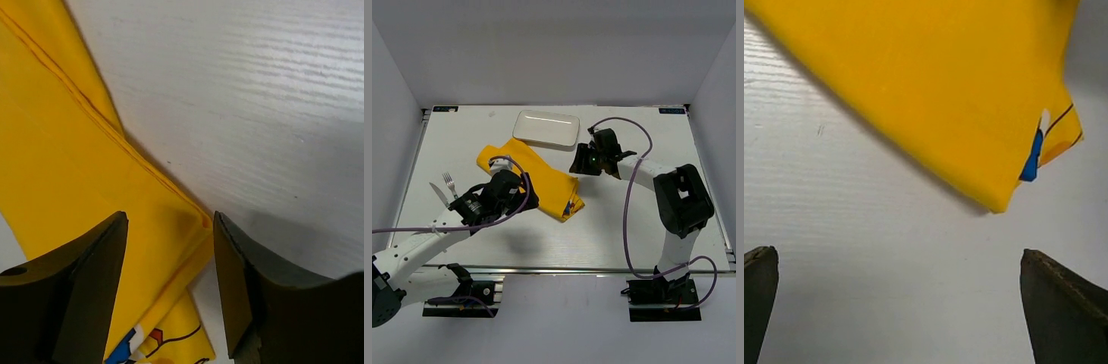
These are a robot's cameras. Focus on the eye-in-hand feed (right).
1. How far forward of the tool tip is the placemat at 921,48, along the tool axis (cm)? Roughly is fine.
16 centimetres in the pointing direction.
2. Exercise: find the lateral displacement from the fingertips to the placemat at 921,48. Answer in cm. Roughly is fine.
For the placemat at 921,48: 1 centimetre right.
